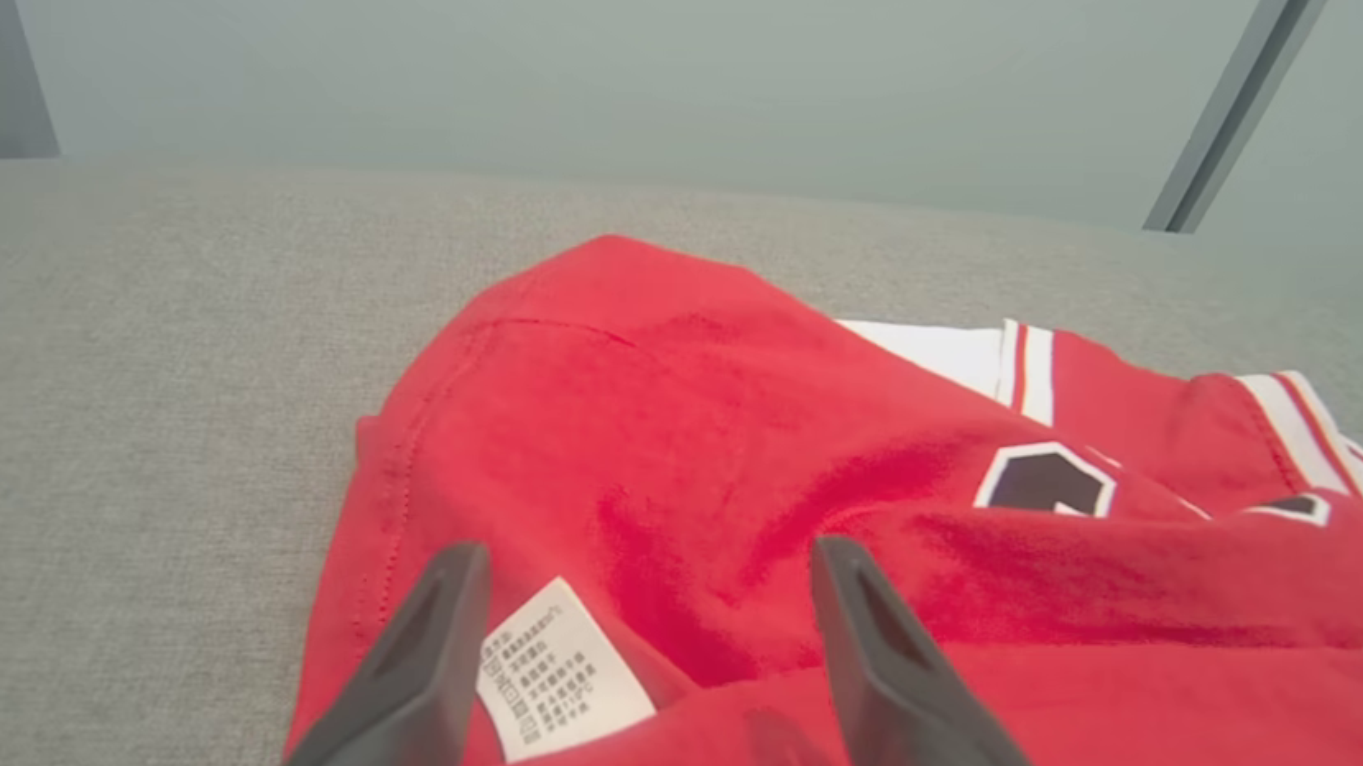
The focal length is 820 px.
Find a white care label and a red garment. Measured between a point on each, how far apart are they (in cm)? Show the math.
White care label: pixel (558, 687), depth ≈ 13.7 cm
Red garment: pixel (645, 424), depth ≈ 18.3 cm
Difference in the image plane ≈ 4.7 cm
Depth difference = 18.3 - 13.7 = 4.6 cm
Total distance = √(difference in the image plane² + depth difference²) = √(4.7² + 4.6²) = 6.6 cm
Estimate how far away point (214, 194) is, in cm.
33.0
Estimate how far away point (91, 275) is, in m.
0.267
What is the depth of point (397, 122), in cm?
64.1
